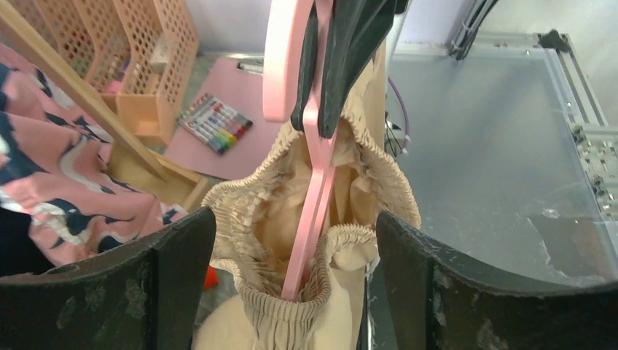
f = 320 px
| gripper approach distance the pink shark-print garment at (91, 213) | 7 cm. |
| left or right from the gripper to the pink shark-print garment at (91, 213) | Left. |
